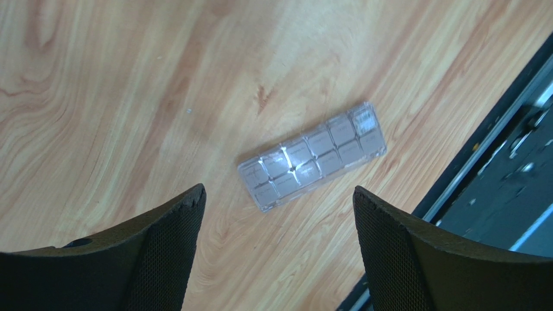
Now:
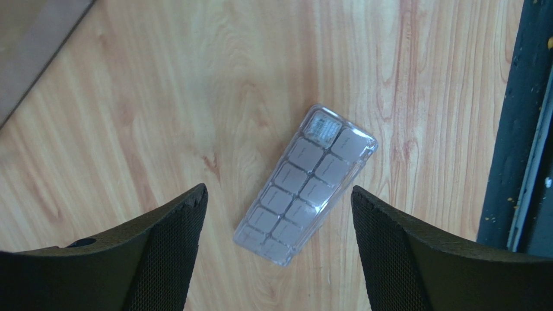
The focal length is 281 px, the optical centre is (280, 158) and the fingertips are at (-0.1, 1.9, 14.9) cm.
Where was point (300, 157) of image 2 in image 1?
[338, 131]
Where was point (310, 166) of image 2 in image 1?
[339, 142]
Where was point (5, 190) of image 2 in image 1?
out of view
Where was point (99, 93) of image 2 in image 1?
out of view
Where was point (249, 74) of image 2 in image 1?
[342, 51]
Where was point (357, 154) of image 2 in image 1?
[370, 151]
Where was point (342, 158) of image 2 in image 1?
[361, 148]
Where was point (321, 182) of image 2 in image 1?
[338, 158]
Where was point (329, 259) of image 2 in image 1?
[292, 223]
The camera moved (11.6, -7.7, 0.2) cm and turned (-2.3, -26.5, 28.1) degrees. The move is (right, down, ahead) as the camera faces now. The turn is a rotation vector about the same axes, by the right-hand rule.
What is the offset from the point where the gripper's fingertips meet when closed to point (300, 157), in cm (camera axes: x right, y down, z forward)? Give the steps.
Match in image 1: (338, 131)
Lens distortion: small
Without the rotation = (338, 131) rotated by (2.3, 26.5, -28.1) degrees = (465, 46)
Disparity in x = 465 - 300 = 165 px
Pixels from centre = 465 - 280 = 185 px
Depth = (focal length * move right - pixels from centre * move ahead) / disparity = (281 * 11.6 - 185 * 0.2) / 165 = (3259.6 - 37) / 165 = 3222.6 / 165 = 19.5 cm
Right of the camera = (x - centre x) * depth / focal length = (300 - 280) * 19.5 / 281 = 1.4 cm
Down from the camera = (y - centre y) * depth / focal length = (157 - 158) * 19.5 / 281 = -0.1 cm
From the fingertips = (right, down, depth) - fingertips = (1.4, -0.1, 19.5) - (-0.1, 1.9, 14.9) = (1.5, -2.0, 4.6) cm
Between the fingers? no
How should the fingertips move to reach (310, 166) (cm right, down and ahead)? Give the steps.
Match in image 1: (339, 142)
Lens distortion: small
Without the rotation = (339, 142) rotated by (2.3, 26.5, -28.1) degrees = (473, 57)
Disparity in x = 473 - 310 = 163 px
Pixels from centre = 473 - 280 = 193 px
Depth = (focal length * move right - pixels from centre * move ahead) / disparity = (281 * 11.6 - 193 * 0.2) / 163 = (3259.6 - 38.6) / 163 = 3221 / 163 = 19.8 cm
Right of the camera = (x - centre x) * depth / focal length = (310 - 280) * 19.8 / 281 = 2.1 cm
Down from the camera = (y - centre y) * depth / focal length = (166 - 158) * 19.8 / 281 = 0.6 cm
From the fingertips = (right, down, depth) - fingertips = (2.1, 0.6, 19.8) - (-0.1, 1.9, 14.9) = (2.2, -1.3, 4.9) cm
Between the fingers? no
